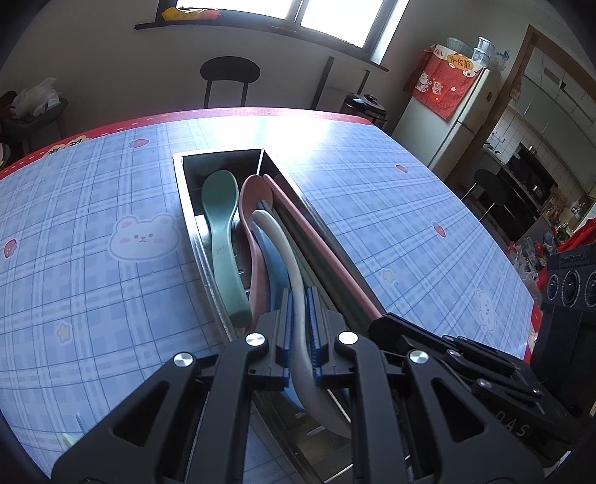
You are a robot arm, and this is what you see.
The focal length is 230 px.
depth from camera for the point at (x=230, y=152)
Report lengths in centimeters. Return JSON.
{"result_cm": 20.3}

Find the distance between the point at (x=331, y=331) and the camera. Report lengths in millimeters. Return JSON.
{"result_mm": 84}

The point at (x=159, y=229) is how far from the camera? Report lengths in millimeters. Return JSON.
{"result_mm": 171}

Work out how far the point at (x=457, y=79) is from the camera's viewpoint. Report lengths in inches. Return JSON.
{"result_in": 39.7}

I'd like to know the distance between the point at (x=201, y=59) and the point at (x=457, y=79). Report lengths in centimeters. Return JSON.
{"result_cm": 160.2}

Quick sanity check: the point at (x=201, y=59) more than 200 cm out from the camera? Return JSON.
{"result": false}

